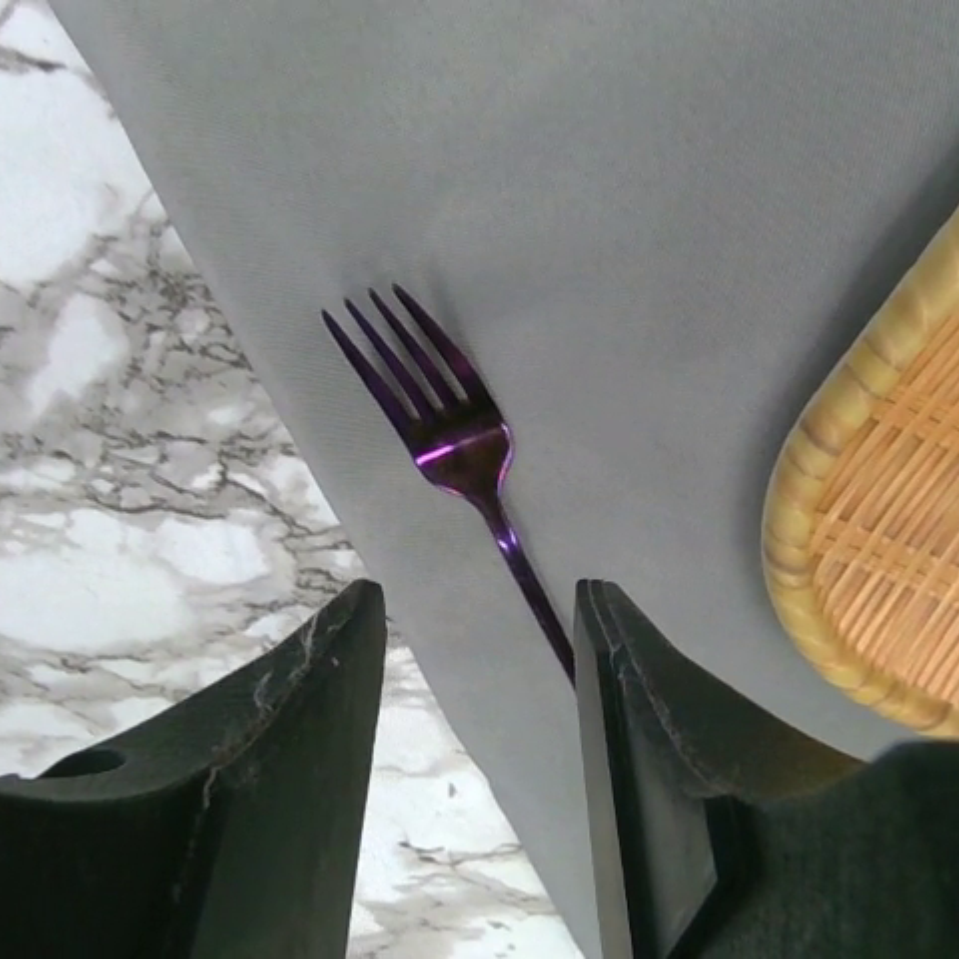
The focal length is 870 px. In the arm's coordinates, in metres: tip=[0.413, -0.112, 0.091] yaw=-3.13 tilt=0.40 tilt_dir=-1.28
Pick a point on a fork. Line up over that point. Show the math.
Fork: at (444, 414)
Spot straight below the gripper: (525, 437)
Offset right in the image ≈ -0.018 m
Offset up in the image ≈ 0.007 m
Image right, in the arm's axes = (cos(yaw), sin(yaw)) = (cos(-3.13), sin(-3.13)) = (-1.000, -0.012)
Image up, in the arm's axes = (-sin(yaw), cos(yaw)) = (0.012, -1.000)
Move = offset right × image right + offset up × image up = -0.018 × (-1.000, -0.012) + 0.007 × (0.012, -1.000) = (0.018, -0.007) m
Goal = tip + move = (0.413, -0.112) + (0.018, -0.007) = (0.431, -0.119) m
Distance to move = √(0.018² + (-0.007)²) = 0.019 m
Lined up to begin with (within 0.02 m)? 0.019 < 0.02, so yes
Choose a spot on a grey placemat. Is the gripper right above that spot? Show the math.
Grey placemat: at (650, 180)
Spot straight below the gripper: (525, 437)
Offset right in the image ≈ 0.026 m
Offset up in the image ≈ 0.060 m
Image right, in the arm's axes = (cos(yaw), sin(yaw)) = (cos(-3.13), sin(-3.13)) = (-1.000, -0.012)
Image up, in the arm's axes = (-sin(yaw), cos(yaw)) = (0.012, -1.000)
Move = offset right × image right + offset up × image up = 0.026 × (-1.000, -0.012) + 0.060 × (0.012, -1.000) = (-0.025, -0.060) m
Goal = tip + move = (0.413, -0.112) + (-0.025, -0.060) = (0.388, -0.172) m
Distance to move = √((-0.025)² + (-0.060)²) = 0.065 m
Lined up (within 0.02 m)? 0.065 ≥ 0.02, so no
